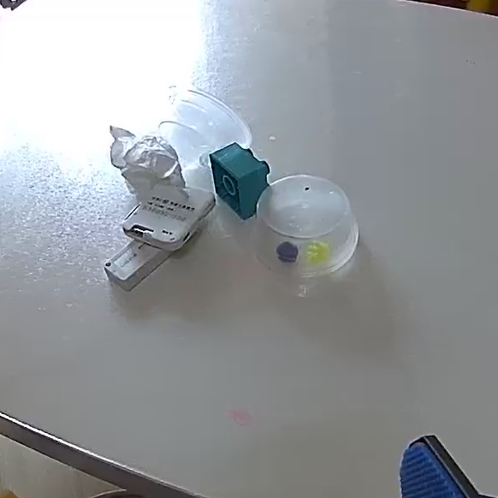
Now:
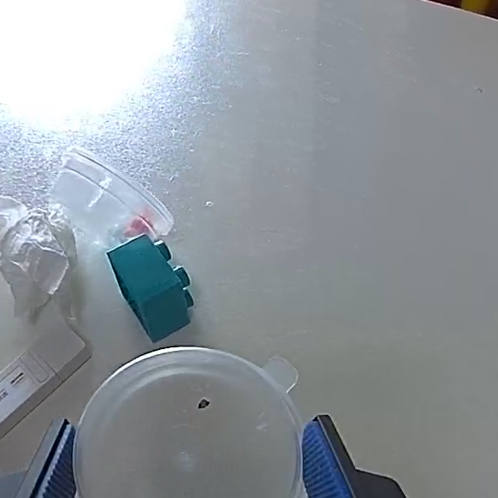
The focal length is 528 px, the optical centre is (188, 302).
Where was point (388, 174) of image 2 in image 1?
[401, 114]
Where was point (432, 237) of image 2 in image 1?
[438, 150]
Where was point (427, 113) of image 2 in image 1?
[427, 77]
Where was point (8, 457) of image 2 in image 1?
[136, 308]
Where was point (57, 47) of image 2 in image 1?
[130, 47]
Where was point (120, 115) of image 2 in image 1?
[193, 88]
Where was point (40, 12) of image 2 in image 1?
[108, 24]
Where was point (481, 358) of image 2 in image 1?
[484, 220]
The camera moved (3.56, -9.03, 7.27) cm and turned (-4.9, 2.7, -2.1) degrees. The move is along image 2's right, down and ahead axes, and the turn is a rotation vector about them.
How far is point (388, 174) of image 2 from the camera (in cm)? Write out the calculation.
Same point in image 1: (401, 114)
Lens distortion: too large to triangulate
Depth ≈ 26.7 cm
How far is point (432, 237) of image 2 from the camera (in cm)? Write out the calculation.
Same point in image 1: (438, 150)
Lens distortion: too large to triangulate
Depth ≈ 24.1 cm
